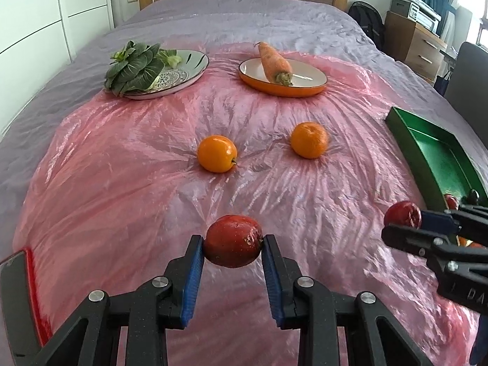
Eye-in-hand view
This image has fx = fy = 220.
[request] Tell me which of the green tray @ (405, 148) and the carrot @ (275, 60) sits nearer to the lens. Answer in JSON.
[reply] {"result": "green tray"}
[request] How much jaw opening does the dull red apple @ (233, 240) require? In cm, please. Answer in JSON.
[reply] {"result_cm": 3.0}
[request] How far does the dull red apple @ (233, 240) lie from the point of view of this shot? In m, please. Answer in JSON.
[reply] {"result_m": 0.106}
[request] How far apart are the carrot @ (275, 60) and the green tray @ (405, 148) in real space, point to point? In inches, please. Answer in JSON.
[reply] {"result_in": 10.1}
